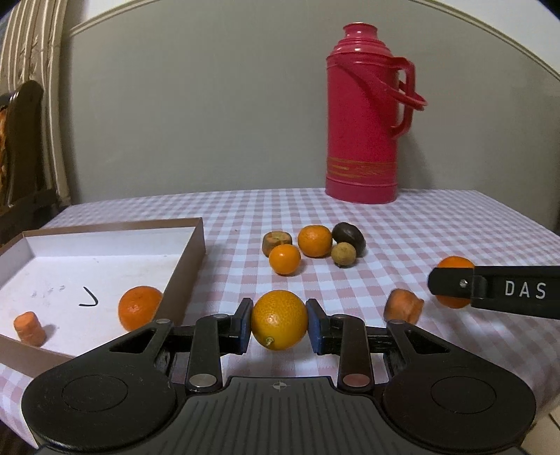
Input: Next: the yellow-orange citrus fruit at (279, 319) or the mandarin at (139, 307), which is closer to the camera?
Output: the yellow-orange citrus fruit
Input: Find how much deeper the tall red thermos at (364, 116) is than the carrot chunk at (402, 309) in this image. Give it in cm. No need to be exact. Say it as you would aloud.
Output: twenty-three centimetres
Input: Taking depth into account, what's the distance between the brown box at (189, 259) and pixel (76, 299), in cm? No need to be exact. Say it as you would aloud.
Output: fourteen centimetres
